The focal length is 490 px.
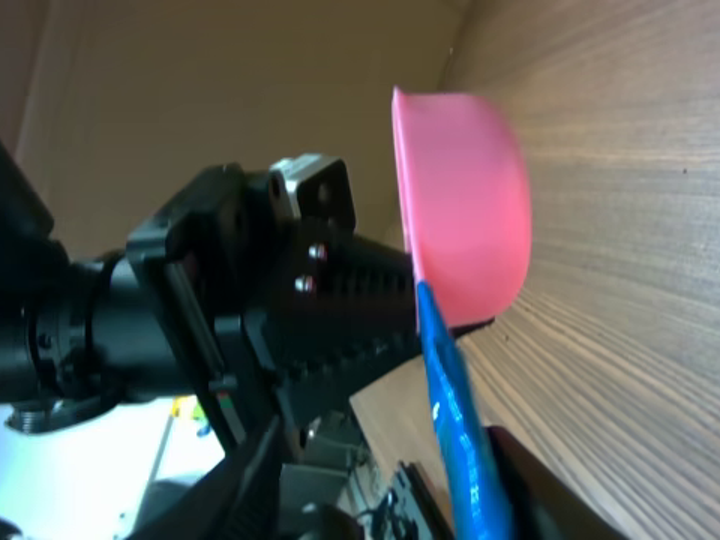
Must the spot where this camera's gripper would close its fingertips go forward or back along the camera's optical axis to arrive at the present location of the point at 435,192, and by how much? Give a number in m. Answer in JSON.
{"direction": "forward", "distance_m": 0.025}

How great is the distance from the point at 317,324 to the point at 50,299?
10.1 cm

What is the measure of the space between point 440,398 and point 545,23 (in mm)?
605

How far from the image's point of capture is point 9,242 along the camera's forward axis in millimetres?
169

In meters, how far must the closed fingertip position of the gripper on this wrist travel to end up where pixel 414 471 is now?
0.479

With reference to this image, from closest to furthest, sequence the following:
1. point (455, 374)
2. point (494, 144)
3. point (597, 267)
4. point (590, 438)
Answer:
point (455, 374)
point (494, 144)
point (590, 438)
point (597, 267)

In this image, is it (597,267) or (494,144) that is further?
(597,267)

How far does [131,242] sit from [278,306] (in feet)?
0.149

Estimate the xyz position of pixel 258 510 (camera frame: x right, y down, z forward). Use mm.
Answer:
(-16, 38, 78)

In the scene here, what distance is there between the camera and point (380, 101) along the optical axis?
824 millimetres

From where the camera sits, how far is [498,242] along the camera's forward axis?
0.122 m

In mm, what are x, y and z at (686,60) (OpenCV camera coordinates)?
(240, -154, 342)

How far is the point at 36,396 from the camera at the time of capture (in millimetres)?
181

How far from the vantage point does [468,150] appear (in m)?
0.123

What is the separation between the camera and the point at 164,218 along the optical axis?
15.2 centimetres

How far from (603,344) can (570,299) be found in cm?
5.5

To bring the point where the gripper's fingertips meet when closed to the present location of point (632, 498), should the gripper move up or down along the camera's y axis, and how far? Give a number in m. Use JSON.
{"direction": "down", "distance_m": 0.104}

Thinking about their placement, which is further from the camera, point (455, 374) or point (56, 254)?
point (56, 254)

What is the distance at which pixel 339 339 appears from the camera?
155mm

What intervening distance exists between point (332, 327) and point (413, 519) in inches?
15.42

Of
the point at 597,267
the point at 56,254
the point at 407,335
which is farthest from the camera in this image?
the point at 597,267

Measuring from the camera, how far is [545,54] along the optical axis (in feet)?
1.758

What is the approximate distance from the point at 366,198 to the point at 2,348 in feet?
2.334

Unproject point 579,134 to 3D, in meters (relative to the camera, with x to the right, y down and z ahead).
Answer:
(0.202, -0.124, 0.435)

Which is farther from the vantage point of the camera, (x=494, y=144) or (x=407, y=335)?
(x=407, y=335)

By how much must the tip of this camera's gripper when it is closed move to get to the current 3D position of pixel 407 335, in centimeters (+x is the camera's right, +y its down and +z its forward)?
(1.1, -1.3, 6.3)

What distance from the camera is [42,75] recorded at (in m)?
0.714
